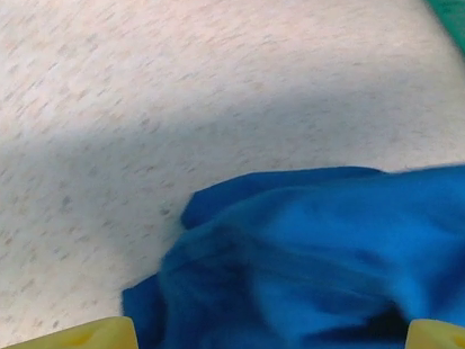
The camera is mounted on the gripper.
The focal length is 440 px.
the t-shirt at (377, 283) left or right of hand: right
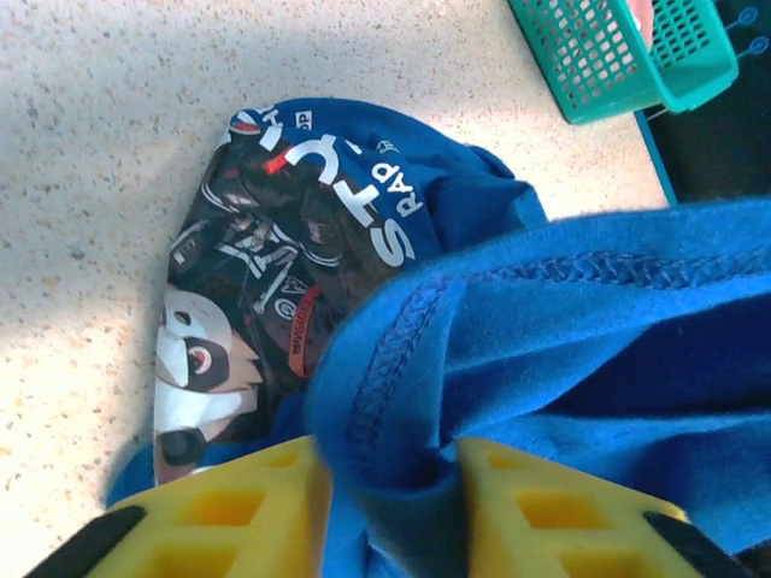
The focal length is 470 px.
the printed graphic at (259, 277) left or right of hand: left
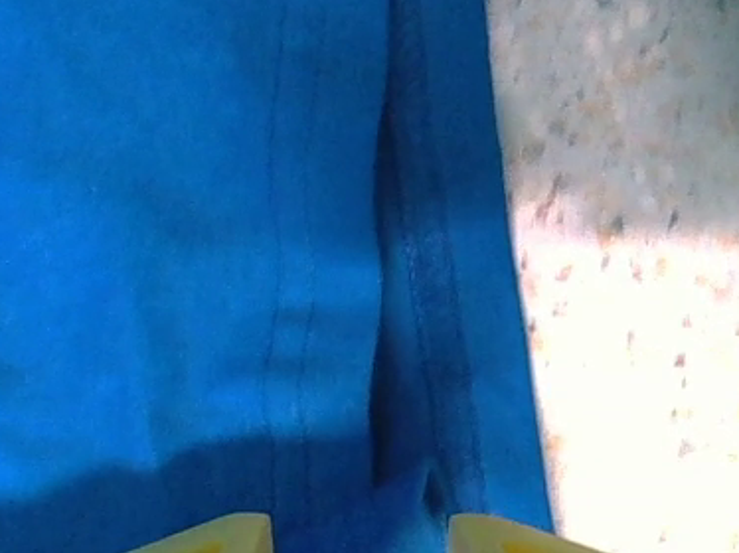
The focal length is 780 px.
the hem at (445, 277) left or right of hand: right
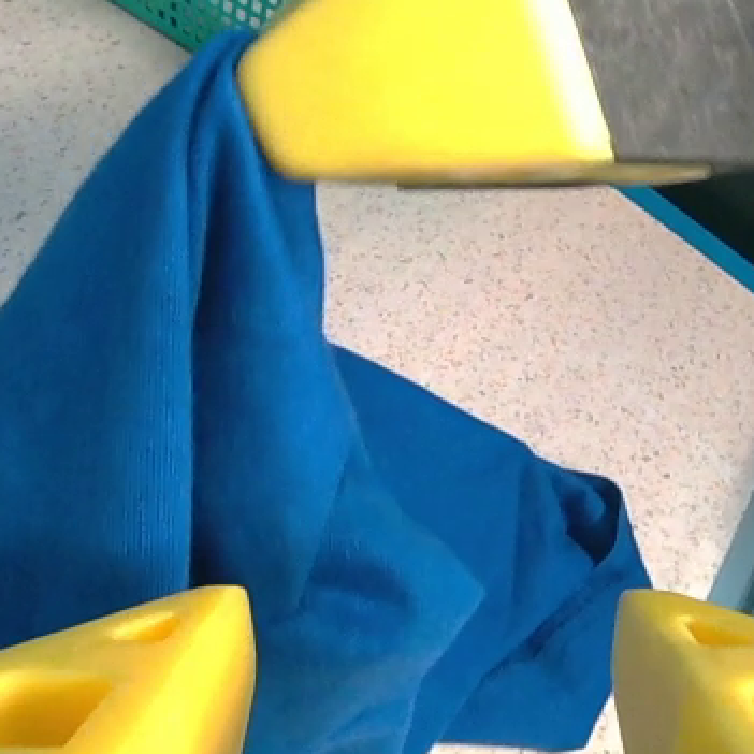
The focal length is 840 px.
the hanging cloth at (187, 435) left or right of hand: left
